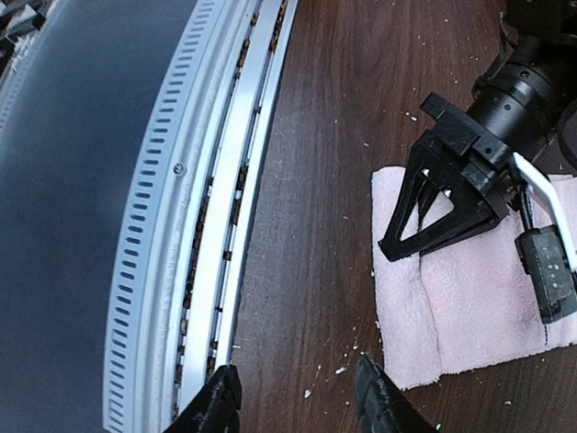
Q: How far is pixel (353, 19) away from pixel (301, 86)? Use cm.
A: Close to 10.5 centimeters.
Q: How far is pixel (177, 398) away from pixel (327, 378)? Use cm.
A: Close to 13.8 centimeters.
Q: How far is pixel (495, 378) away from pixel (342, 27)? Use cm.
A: Close to 36.4 centimeters.
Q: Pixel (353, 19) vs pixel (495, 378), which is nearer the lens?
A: Going with pixel (495, 378).
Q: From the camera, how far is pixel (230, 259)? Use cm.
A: About 25.6 centimeters.
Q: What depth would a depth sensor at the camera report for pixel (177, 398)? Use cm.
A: I'd say 23.9 centimeters.
